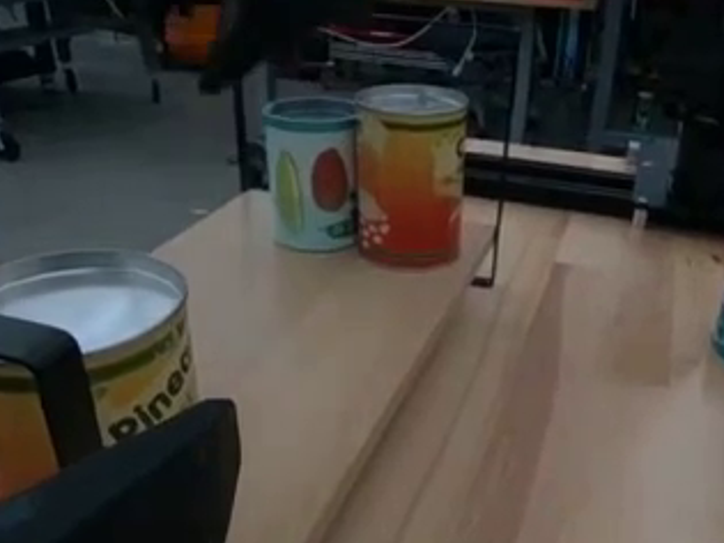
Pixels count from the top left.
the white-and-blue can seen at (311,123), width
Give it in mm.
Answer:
approximately 53 mm
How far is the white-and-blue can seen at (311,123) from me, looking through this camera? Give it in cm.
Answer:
approximately 44.6 cm
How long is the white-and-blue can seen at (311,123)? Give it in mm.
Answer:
approximately 95 mm
